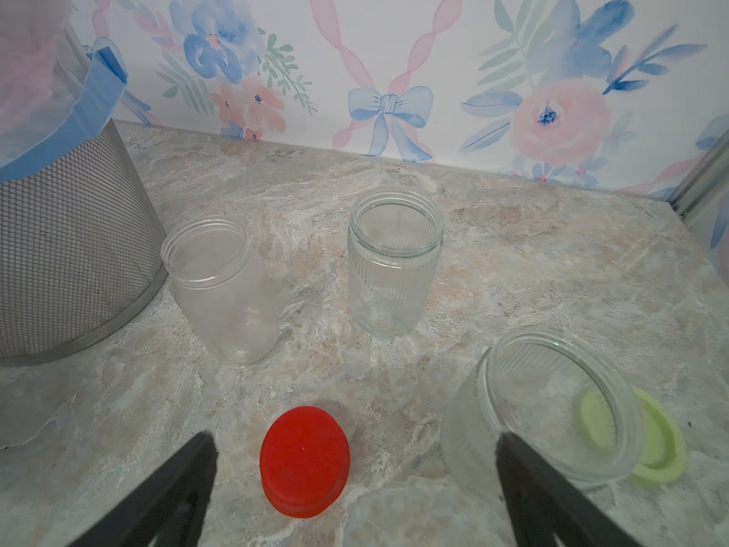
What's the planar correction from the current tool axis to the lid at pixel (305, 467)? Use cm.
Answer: left 4.3 cm and down 13.8 cm
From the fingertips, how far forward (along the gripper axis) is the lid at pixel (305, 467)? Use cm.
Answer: about 8.4 cm
